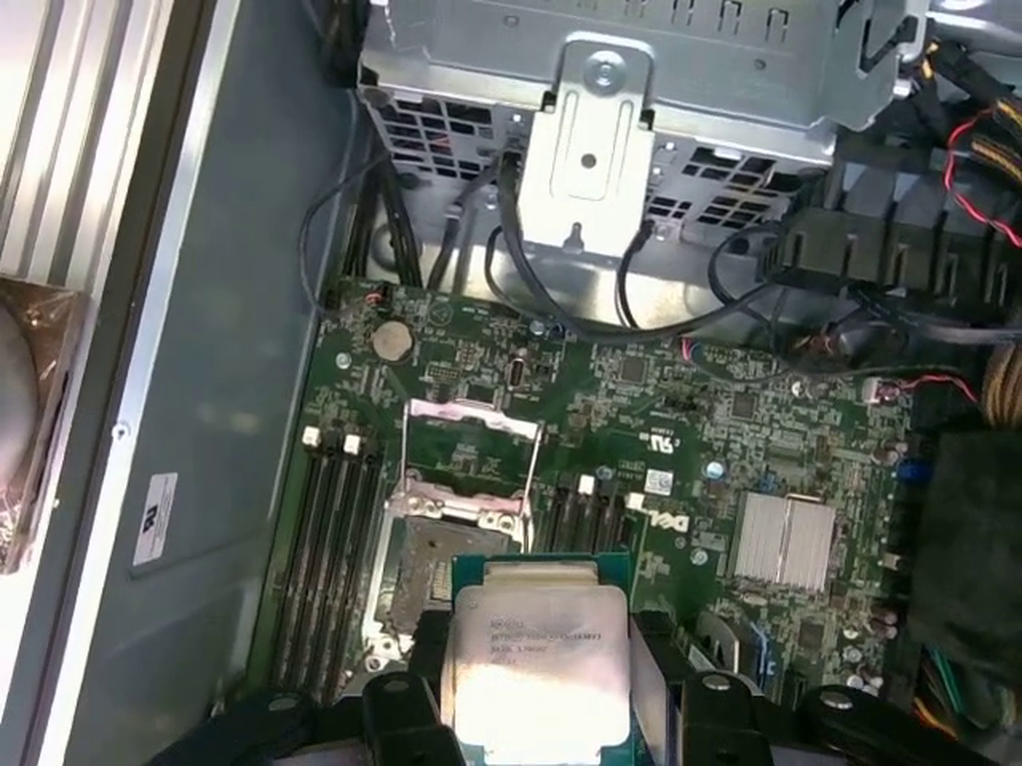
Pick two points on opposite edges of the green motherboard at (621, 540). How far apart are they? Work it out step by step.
Physical span ~ 30.4 cm
Edges: (286, 478), (882, 589)
Apparent span = sqrt((882 - 286)**2 + (589 - 478)**2) = 606 px
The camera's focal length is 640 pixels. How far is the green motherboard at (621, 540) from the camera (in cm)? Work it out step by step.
Distance from the camera = focal length * physical span / apparent span = 640 * 30.4 / 606 = 32.1 cm
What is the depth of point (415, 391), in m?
0.324
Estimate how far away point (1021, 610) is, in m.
0.229
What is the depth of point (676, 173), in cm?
28.1
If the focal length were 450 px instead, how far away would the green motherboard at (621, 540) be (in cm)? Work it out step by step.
Distance from the camera = focal length * physical span / apparent span = 450 * 30.4 / 606 = 22.6 cm
